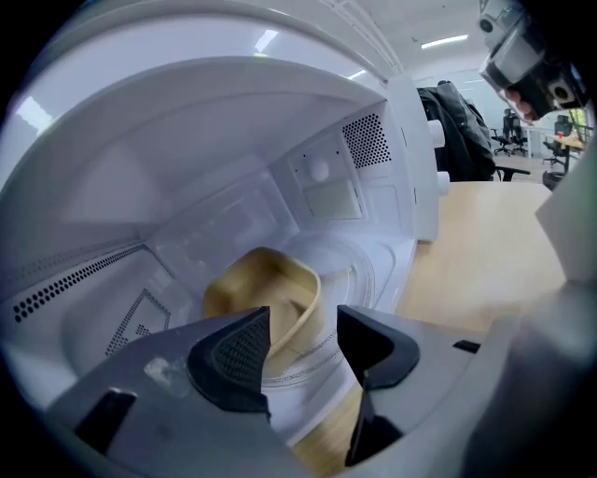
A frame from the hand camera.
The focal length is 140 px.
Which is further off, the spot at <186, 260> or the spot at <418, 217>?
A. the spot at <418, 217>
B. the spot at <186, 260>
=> B.
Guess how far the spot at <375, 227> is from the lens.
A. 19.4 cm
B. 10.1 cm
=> A.
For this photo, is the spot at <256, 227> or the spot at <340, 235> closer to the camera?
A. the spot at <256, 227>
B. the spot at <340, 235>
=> B.
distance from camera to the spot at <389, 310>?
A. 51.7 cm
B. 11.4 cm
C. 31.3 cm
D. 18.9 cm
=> B.
